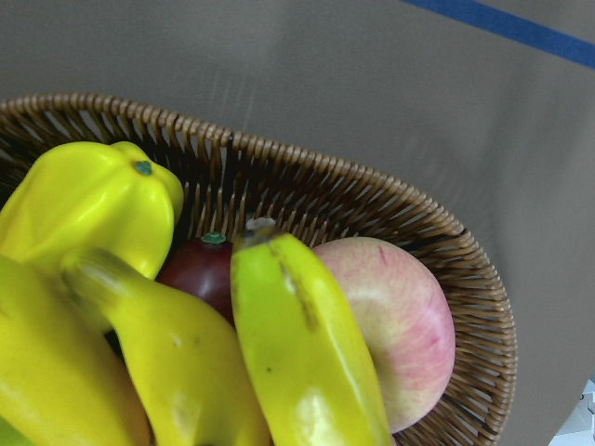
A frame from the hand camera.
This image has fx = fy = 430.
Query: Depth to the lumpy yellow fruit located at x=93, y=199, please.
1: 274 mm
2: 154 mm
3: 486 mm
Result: 2
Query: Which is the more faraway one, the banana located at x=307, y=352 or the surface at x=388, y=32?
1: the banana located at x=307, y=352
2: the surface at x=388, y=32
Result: 2
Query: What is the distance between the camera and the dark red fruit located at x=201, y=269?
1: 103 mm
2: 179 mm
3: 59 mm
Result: 2
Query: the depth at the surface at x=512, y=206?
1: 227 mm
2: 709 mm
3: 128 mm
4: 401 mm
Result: 1
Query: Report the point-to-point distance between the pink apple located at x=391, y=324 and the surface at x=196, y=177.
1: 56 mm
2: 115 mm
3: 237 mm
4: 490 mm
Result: 2
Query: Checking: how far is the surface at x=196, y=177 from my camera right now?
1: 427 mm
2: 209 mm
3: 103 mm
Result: 2
